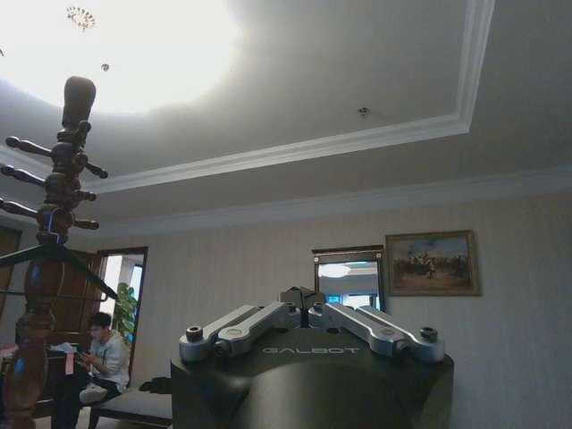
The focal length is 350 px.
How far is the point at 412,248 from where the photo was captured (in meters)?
3.475

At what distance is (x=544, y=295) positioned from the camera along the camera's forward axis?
2.963 m

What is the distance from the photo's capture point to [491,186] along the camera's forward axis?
132.75 inches

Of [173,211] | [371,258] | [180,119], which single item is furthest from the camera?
[173,211]

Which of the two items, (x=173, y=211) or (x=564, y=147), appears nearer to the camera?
(x=564, y=147)

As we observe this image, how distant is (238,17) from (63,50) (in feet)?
3.511

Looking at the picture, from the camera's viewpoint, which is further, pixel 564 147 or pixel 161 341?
pixel 161 341

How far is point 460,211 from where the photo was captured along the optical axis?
3408 millimetres

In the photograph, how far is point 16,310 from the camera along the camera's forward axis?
4075 millimetres

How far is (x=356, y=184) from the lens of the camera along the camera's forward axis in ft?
11.901

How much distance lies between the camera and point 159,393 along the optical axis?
372.8 centimetres

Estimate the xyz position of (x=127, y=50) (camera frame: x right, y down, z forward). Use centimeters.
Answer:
(-91.4, -99.2, 205.7)

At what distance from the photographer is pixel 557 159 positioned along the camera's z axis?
9.917ft

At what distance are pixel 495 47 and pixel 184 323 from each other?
3929 millimetres

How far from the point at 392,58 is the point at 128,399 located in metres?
3.717

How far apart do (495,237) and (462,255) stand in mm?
334

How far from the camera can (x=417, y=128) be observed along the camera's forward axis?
9.032 ft

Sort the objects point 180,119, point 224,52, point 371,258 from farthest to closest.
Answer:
point 371,258, point 180,119, point 224,52

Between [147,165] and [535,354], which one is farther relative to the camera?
[147,165]

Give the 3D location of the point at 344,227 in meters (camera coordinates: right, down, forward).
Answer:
(0.685, 0.108, 3.816)

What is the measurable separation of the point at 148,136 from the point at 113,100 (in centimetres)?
51.0

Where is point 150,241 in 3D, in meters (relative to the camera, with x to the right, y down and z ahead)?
(-1.802, 0.334, 4.811)

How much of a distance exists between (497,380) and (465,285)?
80.8 cm
